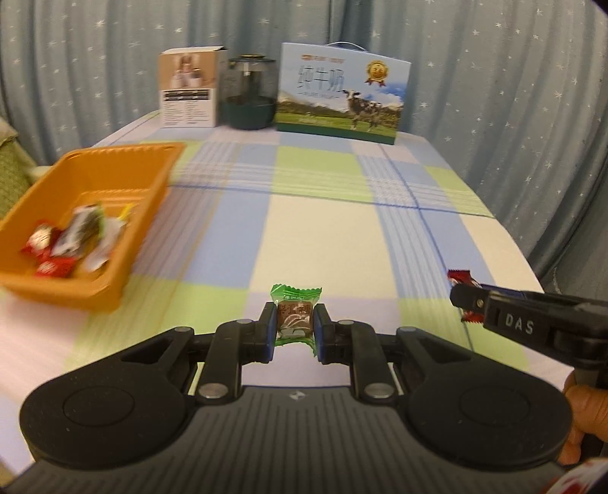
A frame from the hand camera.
**Question:** Less than 0.2 m between the lens and the lid near (251,57)? True or false?
**Answer:** False.

**Question:** I need the depth offset of the red candy near (458,276) relative to the green-wrapped candy near (295,317), please. Measure in m. Roughly is fine. Tell me briefly.
**Answer:** 0.07 m more distance.

**Question:** Estimate depth: the orange tray near (114,167). Measure in m. Roughly is fine. Answer in a sentence.
**Answer:** It's about 0.34 m away.

